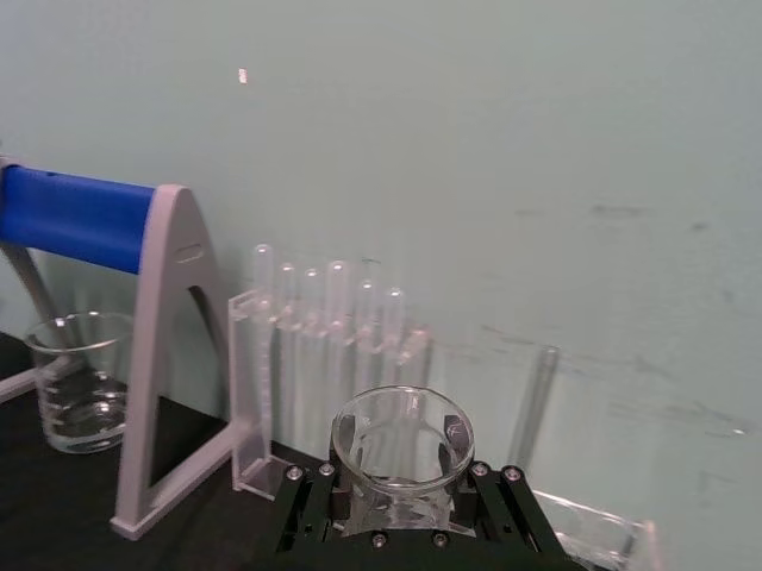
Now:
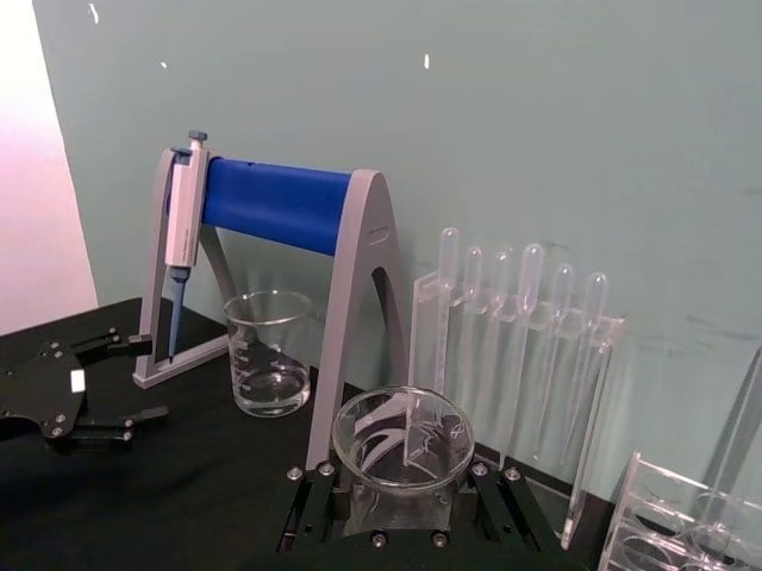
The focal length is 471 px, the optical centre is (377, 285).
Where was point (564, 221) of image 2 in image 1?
[376, 238]
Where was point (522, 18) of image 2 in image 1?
[325, 41]
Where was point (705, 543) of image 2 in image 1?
hidden
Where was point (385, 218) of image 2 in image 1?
[196, 234]
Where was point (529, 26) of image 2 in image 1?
[332, 49]
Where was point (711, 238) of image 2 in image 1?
[494, 253]
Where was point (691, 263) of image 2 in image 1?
[481, 276]
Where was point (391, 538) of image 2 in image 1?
on the gripper
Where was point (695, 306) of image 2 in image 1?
[487, 315]
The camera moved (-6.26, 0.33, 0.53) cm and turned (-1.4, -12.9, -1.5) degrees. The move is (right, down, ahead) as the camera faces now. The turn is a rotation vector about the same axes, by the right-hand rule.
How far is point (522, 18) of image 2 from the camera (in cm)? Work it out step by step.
Same point in image 1: (325, 41)
Lens distortion: small
With the camera's turn undone = (325, 41) rotated by (1.4, 12.9, 1.5) degrees = (438, 26)
Disparity in x = 438 - 522 = -84 px
Pixels from centre = 438 - 377 = 61 px
Depth = (focal length * move right - pixels from centre * move ahead) / disparity = (471 * (-6.26) - 61 * 0.53) / (-84) = (-2948.46 - 32.33) / (-84) = -2980.79 / (-84) = 35.5 cm
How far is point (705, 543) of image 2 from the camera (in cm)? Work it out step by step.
Same point in image 1: hidden, so can't triangulate
Depth by eye ~ 34.9 cm
